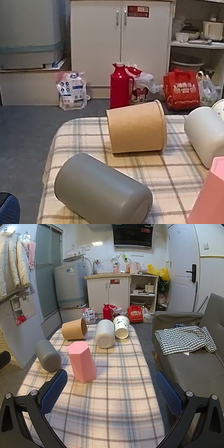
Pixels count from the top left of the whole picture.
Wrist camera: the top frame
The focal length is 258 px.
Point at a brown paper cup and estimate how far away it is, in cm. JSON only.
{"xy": [137, 127], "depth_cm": 40.2}
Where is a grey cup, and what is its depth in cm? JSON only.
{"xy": [104, 196], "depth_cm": 26.5}
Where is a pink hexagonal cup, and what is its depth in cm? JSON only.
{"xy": [218, 197], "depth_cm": 24.5}
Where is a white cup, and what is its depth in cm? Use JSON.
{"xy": [210, 136], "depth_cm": 38.6}
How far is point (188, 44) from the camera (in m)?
1.82
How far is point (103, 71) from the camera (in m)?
1.85
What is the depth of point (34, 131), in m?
1.51
